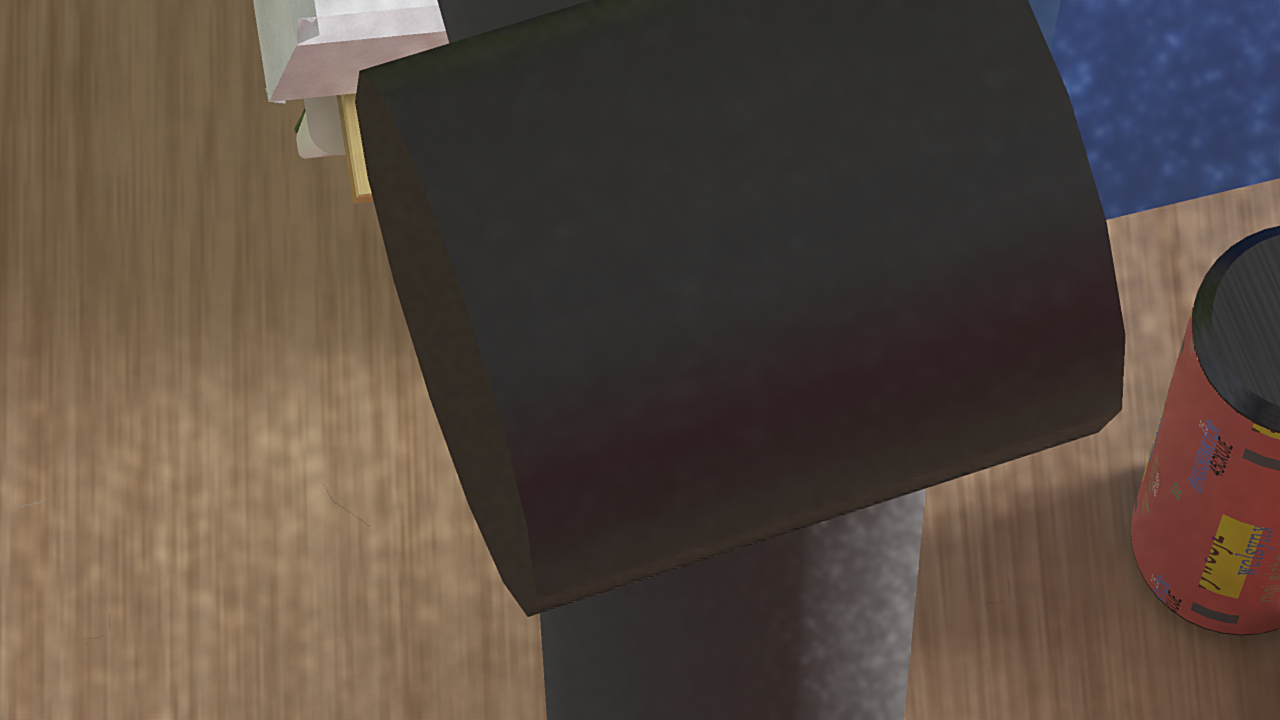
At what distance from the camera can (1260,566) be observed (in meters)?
1.14

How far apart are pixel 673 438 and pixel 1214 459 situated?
48.7cm

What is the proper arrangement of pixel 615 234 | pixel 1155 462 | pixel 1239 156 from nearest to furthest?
pixel 615 234
pixel 1155 462
pixel 1239 156

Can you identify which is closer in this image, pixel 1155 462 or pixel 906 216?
pixel 906 216

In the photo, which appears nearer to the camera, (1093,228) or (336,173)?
(1093,228)

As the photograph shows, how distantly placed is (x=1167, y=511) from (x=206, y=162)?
0.27 meters

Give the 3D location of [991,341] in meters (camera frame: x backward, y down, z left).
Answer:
(-0.634, -0.002, -0.047)

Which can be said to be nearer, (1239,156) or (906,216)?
(906,216)

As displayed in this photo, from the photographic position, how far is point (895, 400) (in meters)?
0.63

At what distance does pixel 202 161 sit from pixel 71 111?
0.04 metres

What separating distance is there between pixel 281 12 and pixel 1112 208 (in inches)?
12.01

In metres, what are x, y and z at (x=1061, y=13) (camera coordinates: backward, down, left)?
(-1.115, -0.081, -0.099)

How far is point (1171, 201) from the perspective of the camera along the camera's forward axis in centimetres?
123.2

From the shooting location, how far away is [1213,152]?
1.21 meters

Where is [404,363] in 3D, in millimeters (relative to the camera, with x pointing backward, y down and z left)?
(-1212, 1, 60)

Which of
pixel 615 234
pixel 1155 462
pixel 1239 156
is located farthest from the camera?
pixel 1239 156

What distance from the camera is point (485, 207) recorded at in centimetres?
62.2

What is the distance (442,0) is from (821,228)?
0.13m

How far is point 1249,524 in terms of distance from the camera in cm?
111.7

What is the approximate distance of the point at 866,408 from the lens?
2.079 ft

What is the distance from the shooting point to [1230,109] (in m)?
1.19

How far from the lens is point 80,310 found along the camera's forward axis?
3.992 feet

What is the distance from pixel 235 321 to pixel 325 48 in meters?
0.24
